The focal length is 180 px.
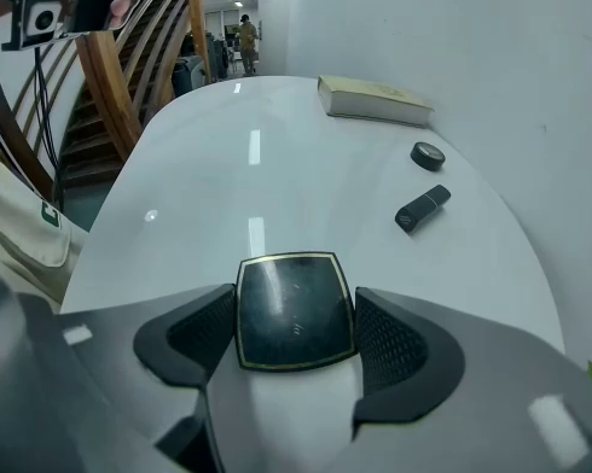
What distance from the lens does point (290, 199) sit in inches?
6.77

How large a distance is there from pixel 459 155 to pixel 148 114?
1932mm

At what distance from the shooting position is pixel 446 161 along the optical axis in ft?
0.739

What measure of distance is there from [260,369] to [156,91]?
201.8 centimetres

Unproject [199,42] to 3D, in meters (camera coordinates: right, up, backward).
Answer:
(-1.359, 2.560, -1.459)

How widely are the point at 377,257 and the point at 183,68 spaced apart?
98.28 inches

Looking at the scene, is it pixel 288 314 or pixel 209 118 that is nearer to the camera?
pixel 288 314

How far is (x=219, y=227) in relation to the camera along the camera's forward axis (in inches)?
5.99

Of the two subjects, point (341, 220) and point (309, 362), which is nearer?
point (309, 362)

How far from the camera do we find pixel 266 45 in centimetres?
203.0

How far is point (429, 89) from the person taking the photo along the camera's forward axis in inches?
9.97

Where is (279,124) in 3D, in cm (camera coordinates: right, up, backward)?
(-2.7, 17.5, -25.3)

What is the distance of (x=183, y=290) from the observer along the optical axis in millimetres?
123

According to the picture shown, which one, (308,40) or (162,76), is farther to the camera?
(162,76)

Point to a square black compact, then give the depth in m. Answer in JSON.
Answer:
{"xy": [295, 311], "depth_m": 0.103}

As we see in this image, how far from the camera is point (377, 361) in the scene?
0.072 metres

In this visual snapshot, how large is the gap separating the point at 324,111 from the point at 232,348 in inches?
14.51

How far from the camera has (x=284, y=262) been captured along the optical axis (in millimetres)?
118
